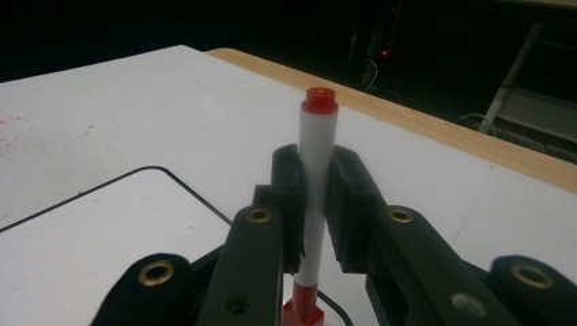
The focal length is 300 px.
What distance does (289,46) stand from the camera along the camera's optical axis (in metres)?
1.38

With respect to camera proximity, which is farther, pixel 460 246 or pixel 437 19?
pixel 437 19

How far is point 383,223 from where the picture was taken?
0.224 ft

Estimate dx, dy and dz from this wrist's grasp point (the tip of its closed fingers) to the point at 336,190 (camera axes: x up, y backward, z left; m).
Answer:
(-0.001, 0.028, -0.005)

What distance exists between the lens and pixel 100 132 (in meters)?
0.29

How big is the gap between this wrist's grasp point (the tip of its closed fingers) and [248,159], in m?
0.16

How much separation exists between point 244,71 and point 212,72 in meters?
0.05

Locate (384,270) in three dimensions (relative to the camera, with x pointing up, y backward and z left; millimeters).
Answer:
(-25, -69, -22)

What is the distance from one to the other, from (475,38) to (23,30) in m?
1.62

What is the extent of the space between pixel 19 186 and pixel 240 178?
167mm

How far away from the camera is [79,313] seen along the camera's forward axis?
14.8cm

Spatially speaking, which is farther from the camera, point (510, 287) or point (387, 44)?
point (387, 44)

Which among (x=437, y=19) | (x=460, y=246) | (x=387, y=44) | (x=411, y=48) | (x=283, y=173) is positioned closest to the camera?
(x=283, y=173)

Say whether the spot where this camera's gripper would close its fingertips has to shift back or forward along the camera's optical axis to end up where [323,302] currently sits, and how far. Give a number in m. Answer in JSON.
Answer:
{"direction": "forward", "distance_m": 0.045}

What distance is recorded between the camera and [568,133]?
3.902ft

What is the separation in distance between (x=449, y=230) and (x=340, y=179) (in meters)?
0.17

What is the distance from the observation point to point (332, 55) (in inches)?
58.40

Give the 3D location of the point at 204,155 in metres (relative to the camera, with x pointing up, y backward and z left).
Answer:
(0.006, -0.267, 0.075)

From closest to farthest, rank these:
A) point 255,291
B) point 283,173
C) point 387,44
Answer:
point 255,291 → point 283,173 → point 387,44

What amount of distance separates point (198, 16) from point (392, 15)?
1.12 metres

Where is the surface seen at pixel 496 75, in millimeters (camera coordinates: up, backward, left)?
(387, -1297, -919)

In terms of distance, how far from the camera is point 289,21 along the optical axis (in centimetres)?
131.2

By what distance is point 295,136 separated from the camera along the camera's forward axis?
0.986 feet

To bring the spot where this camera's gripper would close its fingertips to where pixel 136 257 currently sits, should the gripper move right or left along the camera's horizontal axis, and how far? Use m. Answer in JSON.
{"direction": "left", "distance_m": 0.099}

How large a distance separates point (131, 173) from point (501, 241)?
0.915ft

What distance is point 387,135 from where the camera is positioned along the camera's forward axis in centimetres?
30.9

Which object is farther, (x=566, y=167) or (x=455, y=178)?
(x=566, y=167)
